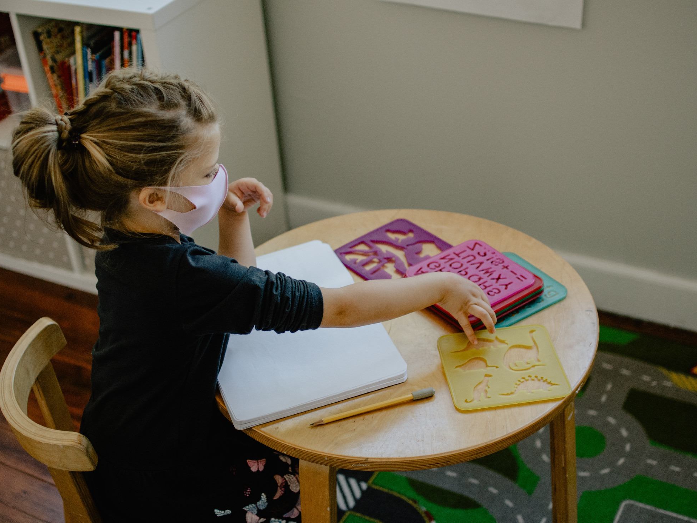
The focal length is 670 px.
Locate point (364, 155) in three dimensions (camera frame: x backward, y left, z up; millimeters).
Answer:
(-2030, -48, 321)

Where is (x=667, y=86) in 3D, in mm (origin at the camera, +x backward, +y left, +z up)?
(-1556, -736, 404)

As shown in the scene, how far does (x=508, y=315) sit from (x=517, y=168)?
34.9 inches

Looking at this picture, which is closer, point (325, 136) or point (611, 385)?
point (611, 385)

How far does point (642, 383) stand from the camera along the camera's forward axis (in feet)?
5.53

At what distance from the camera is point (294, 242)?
1.24 m

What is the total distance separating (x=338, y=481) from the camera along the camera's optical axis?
4.88ft

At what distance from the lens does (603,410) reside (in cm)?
163

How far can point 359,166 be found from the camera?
81.2 inches

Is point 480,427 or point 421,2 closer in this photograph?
point 480,427

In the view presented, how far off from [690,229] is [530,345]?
0.98 m

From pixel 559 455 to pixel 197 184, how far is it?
0.72 metres

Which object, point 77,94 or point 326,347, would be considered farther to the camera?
point 77,94

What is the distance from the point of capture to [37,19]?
1.68 meters

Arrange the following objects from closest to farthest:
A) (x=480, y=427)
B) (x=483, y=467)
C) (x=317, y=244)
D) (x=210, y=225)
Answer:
(x=480, y=427), (x=317, y=244), (x=483, y=467), (x=210, y=225)

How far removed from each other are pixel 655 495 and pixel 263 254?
3.23 feet

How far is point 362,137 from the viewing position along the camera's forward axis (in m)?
2.00

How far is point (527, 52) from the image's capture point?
164cm

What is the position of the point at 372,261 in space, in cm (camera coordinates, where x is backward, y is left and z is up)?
(-117, -4, 0)

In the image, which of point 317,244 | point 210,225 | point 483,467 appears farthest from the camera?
point 210,225

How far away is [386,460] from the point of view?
2.74ft

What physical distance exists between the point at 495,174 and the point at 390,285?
1018 millimetres

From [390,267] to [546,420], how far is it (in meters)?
0.38
